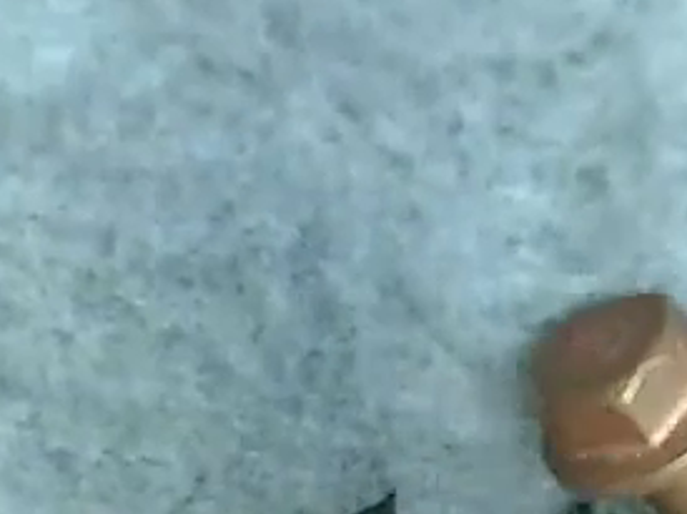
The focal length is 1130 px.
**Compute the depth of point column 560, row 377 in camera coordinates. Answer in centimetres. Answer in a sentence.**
Point column 560, row 377 has a depth from the camera of 11.0 centimetres.

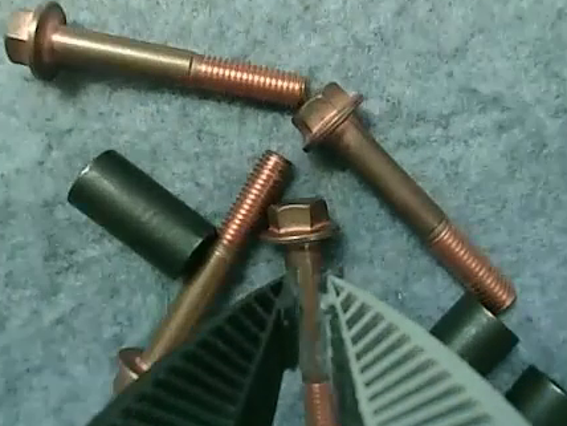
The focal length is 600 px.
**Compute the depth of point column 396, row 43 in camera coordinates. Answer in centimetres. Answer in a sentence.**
Point column 396, row 43 has a depth from the camera of 15.8 centimetres.

